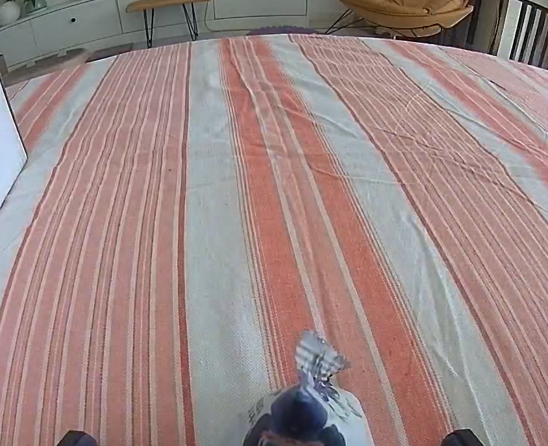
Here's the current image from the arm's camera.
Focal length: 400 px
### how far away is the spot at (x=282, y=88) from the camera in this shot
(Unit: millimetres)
297mm, roughly.

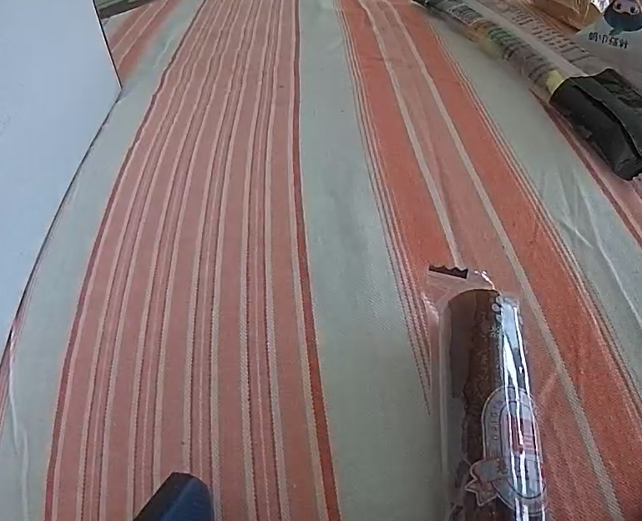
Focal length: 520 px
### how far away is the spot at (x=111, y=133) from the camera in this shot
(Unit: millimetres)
255mm, roughly.

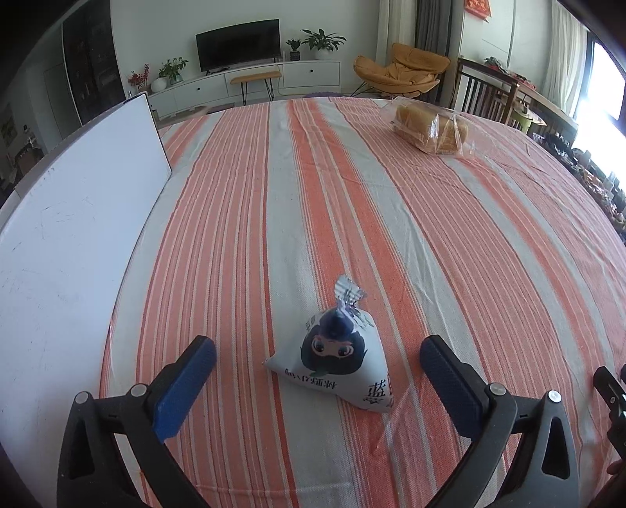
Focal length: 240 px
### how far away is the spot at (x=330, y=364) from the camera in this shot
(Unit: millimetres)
78mm, roughly.

